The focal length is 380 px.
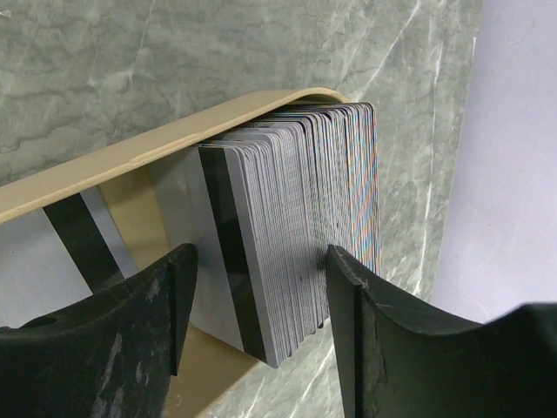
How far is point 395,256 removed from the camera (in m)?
0.306

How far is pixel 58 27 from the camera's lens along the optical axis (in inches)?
4.94

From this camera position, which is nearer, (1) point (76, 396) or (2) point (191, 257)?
(1) point (76, 396)

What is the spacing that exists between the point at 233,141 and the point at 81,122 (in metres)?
0.059

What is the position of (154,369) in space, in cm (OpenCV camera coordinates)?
(-3.3, 4.2, 9.9)

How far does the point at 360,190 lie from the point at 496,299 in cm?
30.9

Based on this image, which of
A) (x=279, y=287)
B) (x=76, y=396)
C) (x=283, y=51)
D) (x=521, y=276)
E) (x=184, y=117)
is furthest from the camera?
(x=521, y=276)

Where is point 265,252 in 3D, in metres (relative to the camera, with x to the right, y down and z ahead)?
(-0.004, 0.015, 0.128)

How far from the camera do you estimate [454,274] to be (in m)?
0.413

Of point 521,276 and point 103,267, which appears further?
point 521,276

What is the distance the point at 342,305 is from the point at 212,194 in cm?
5.5

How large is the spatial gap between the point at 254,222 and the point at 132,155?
42 mm

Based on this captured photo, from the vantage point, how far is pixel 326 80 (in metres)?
0.214

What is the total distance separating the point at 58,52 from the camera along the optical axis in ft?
0.416

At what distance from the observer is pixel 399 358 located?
0.064 m

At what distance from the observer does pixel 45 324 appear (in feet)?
0.242

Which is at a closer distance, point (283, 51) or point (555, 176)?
point (283, 51)

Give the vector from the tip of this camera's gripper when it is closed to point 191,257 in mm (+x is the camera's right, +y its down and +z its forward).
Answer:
(-26, 1, -5)

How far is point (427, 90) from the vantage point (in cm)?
28.7

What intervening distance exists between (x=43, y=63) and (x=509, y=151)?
38.3 centimetres

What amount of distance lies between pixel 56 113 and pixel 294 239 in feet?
0.311

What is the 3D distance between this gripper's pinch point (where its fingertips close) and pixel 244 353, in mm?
46

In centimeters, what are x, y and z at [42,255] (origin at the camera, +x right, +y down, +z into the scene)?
(-8.4, 1.7, 13.2)

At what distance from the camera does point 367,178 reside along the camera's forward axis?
0.521 ft

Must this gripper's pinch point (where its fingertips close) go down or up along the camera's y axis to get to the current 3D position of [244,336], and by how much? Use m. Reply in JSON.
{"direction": "down", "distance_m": 0.031}

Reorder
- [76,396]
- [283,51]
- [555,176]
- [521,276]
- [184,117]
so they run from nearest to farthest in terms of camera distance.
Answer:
[76,396] < [184,117] < [283,51] < [555,176] < [521,276]

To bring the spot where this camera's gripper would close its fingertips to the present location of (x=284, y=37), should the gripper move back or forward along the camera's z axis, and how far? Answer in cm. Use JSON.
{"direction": "forward", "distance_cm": 3.9}
